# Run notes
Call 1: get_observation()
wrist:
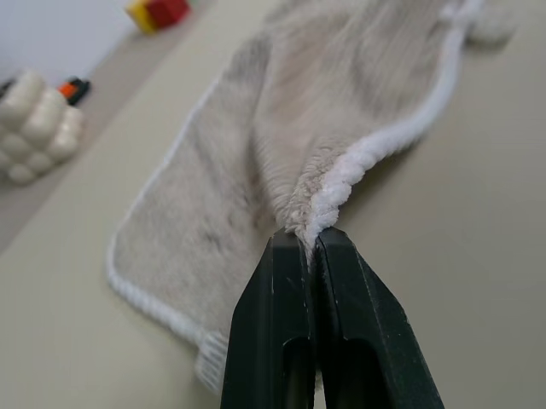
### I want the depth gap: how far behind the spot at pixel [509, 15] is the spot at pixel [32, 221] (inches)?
5.8

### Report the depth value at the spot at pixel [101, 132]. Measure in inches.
14.2

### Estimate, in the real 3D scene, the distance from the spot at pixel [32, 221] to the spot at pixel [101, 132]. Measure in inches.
4.5

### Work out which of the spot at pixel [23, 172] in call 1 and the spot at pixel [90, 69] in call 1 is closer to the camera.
spot at pixel [23, 172] in call 1

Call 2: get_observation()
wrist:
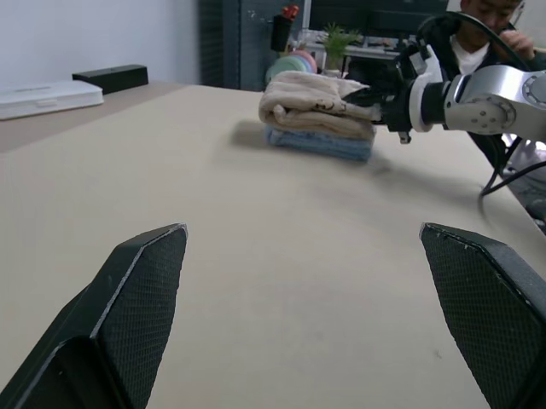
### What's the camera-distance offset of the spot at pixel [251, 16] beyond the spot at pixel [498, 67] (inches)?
28.2

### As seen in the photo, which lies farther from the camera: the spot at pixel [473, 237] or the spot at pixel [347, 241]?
spot at pixel [347, 241]

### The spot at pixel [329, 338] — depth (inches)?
7.2

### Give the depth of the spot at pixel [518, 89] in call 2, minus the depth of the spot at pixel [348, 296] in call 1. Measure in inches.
9.5

